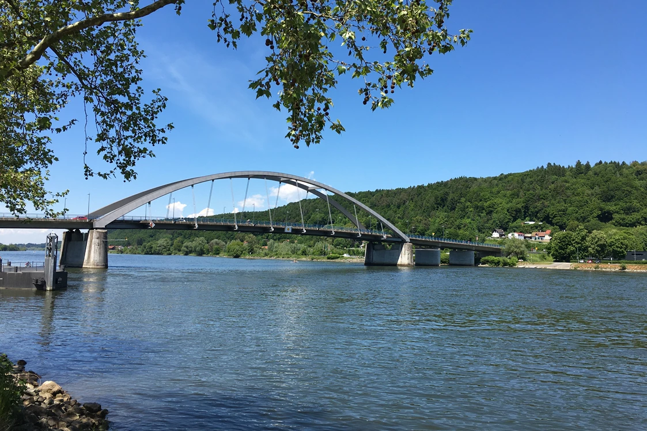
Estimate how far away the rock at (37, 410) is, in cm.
796.9
